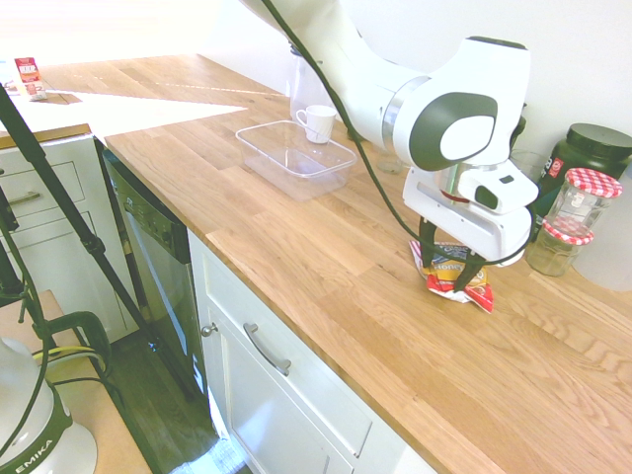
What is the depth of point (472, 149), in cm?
40.4
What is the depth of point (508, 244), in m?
0.463
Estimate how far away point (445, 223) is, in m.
0.550
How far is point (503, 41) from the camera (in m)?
0.393
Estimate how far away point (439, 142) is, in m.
0.382
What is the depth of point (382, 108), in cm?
41.9
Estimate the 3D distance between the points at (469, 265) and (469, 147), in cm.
20.3
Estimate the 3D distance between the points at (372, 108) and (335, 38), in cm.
8.3
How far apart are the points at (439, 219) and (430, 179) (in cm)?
6.1
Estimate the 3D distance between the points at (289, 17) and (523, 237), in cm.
37.0
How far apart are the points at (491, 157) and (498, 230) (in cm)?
9.0
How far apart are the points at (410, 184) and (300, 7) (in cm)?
36.6
